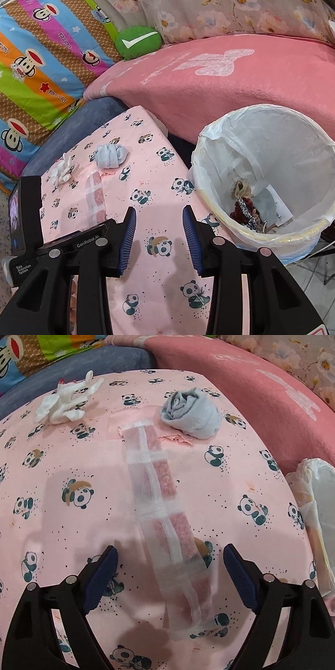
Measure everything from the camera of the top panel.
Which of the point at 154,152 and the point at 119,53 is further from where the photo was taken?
the point at 119,53

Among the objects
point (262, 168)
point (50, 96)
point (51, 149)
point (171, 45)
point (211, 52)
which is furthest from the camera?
point (171, 45)

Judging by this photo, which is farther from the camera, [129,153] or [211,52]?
[211,52]

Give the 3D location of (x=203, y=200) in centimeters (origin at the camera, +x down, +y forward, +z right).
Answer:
(4.3, 20.3, 4.7)

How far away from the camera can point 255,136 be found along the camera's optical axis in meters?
0.30

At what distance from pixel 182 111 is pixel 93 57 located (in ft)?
3.04

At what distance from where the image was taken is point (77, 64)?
2.583ft

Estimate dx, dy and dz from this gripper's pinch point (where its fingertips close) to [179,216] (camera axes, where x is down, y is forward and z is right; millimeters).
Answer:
(22, 74, 22)

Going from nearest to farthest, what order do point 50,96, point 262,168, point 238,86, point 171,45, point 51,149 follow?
1. point 238,86
2. point 262,168
3. point 51,149
4. point 50,96
5. point 171,45

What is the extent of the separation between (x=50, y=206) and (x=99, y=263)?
402 mm

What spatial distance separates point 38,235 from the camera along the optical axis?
0.10 m

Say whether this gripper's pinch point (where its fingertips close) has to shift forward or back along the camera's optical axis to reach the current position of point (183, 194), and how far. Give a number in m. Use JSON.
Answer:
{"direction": "forward", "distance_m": 0.093}

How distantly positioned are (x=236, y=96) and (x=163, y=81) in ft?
0.75

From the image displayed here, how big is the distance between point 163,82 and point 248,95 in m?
0.25

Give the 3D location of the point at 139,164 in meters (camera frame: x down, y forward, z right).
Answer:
(-0.006, 0.296, -0.052)

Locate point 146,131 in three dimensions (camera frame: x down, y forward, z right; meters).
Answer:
(-0.083, 0.357, -0.047)

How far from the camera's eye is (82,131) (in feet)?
2.20

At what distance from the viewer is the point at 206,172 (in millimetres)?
238

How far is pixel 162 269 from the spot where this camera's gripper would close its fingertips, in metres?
0.09

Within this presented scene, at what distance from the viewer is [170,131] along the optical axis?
1.964ft

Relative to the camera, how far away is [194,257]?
80 millimetres

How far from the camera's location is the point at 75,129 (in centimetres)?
67.4

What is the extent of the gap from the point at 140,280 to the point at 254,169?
0.34 meters

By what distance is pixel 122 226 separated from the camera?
0.302ft

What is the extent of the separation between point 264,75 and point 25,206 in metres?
0.47

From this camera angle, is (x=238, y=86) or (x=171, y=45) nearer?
(x=238, y=86)

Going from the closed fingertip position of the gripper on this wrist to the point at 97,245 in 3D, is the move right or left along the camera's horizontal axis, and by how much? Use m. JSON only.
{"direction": "left", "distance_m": 0.030}
